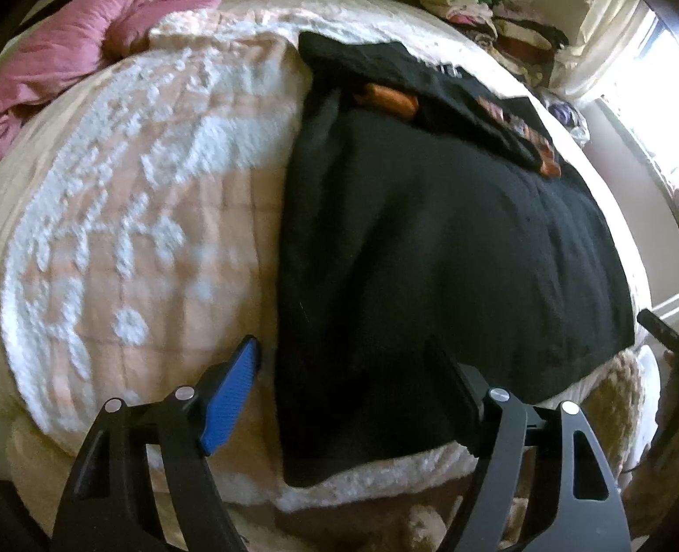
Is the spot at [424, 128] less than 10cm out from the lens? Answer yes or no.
No.
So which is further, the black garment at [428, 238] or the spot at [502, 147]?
The spot at [502, 147].
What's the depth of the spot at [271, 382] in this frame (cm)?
11.5cm.
